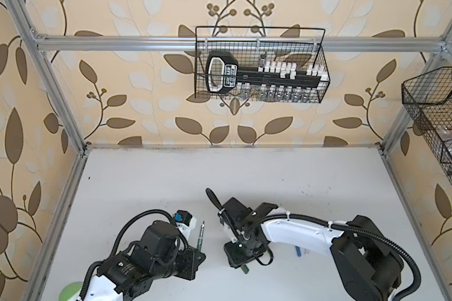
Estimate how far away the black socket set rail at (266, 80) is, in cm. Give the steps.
Opposite edges: (262, 101), (269, 60)
Physical size: about 11.2 cm
Size in the image = sqrt((269 - 262)^2 + (101 - 60)^2) = 42 px
Focal length: about 320 px
Depth = focal length * physical size / size in the image = 320 * 11.2 / 42 = 85.3 cm
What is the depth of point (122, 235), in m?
0.71
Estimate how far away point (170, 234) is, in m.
0.61
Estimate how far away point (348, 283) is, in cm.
52.3
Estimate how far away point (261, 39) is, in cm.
92.2
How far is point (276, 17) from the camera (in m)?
0.89
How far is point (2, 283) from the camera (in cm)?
83.4
